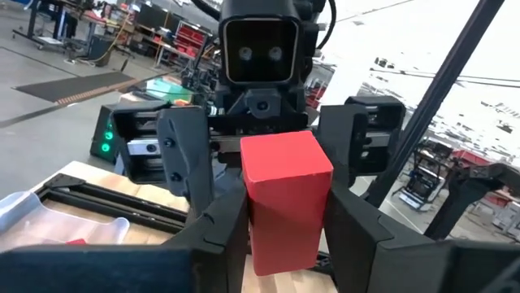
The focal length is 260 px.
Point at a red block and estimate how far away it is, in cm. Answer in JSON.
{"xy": [283, 199], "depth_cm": 9.5}
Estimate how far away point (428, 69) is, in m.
4.395
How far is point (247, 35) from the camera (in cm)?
16.0
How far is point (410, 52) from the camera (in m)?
4.526
